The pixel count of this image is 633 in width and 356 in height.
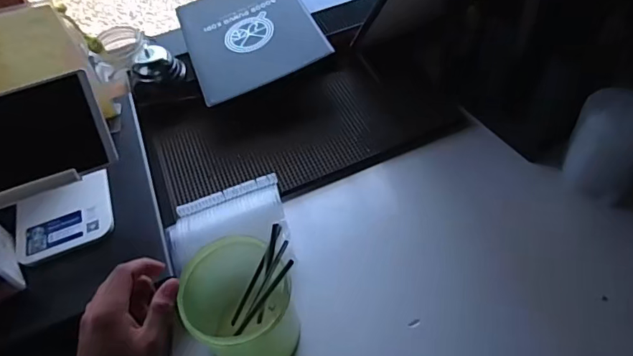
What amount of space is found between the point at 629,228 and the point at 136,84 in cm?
83.4

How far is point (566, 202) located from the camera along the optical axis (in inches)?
26.78

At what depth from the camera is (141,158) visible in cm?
69.4

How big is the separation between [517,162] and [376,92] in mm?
278

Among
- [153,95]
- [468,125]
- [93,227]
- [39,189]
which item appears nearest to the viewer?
[39,189]

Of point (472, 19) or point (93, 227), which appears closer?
point (93, 227)

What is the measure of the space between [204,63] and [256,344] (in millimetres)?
492

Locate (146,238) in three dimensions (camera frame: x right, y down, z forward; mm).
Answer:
(-221, 77, 626)

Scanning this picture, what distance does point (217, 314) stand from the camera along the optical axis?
63.3cm

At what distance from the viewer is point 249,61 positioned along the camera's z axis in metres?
0.835

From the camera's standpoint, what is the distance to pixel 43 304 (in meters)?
0.594

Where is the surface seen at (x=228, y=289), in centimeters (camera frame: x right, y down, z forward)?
(-11.6, 14.5, 63.6)

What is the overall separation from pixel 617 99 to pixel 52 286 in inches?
30.22

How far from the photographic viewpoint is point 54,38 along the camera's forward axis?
629mm

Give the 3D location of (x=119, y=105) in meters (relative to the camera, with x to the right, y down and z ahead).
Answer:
(-0.319, -0.119, 0.767)

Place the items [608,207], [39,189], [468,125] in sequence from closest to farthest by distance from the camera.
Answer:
[39,189] → [608,207] → [468,125]

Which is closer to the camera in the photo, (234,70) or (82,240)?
(82,240)

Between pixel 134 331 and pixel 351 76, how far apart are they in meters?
0.604

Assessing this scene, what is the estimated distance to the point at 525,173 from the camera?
71.4 cm

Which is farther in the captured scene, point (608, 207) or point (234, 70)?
point (234, 70)

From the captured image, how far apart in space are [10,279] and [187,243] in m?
0.200

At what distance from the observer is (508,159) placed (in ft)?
2.389

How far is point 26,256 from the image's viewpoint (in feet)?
1.990
